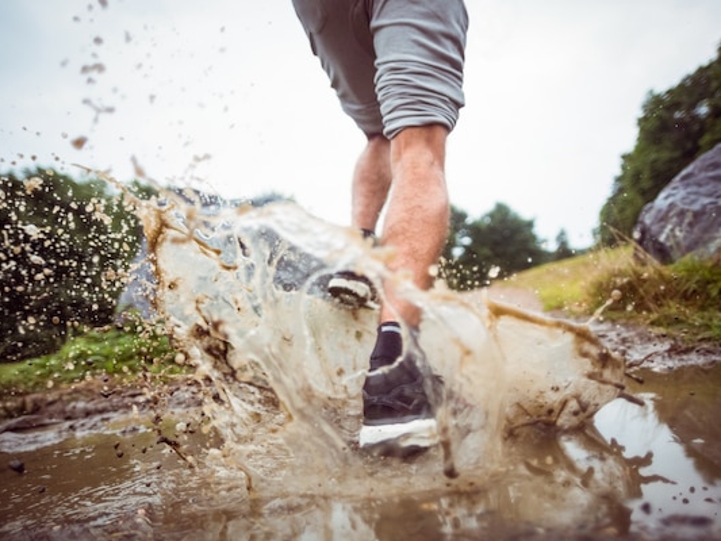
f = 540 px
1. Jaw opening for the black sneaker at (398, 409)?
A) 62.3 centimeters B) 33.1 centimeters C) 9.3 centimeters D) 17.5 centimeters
C) 9.3 centimeters
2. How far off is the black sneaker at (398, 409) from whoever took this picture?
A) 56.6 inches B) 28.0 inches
B) 28.0 inches
